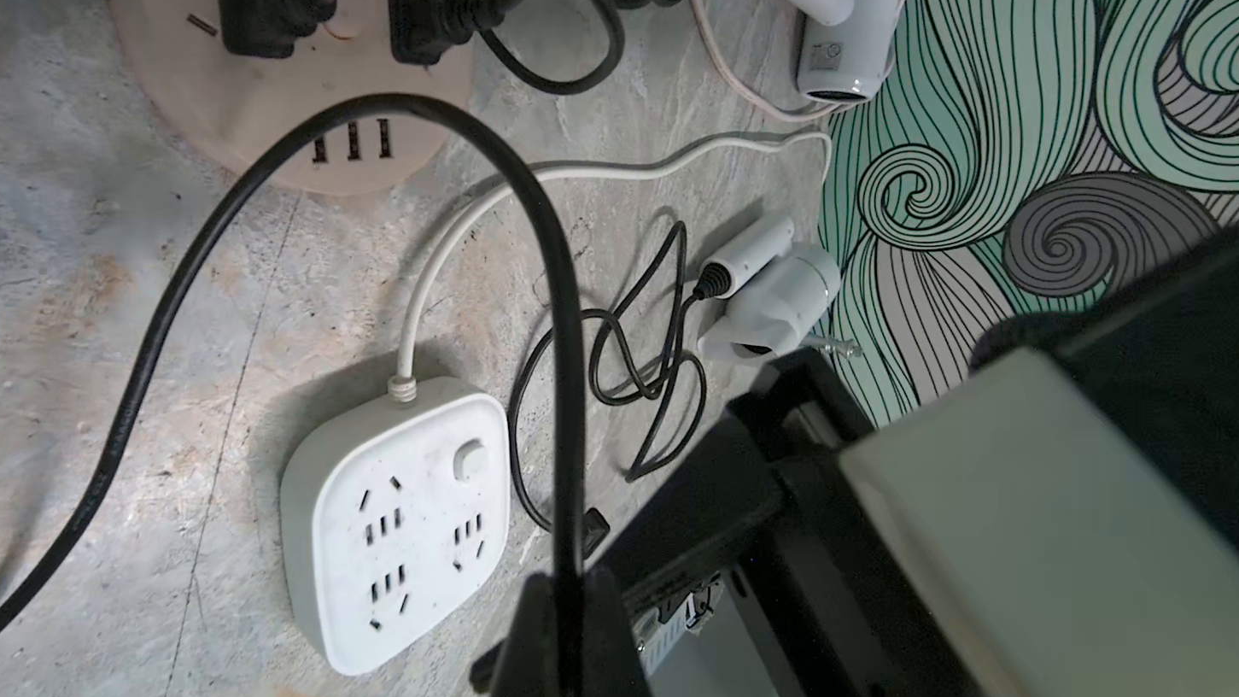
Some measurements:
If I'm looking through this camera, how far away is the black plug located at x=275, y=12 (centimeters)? about 15 centimeters
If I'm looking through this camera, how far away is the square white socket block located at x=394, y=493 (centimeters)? about 23 centimeters
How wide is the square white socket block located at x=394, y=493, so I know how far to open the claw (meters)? about 0.10 meters
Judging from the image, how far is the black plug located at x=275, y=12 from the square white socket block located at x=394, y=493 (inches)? about 7 inches
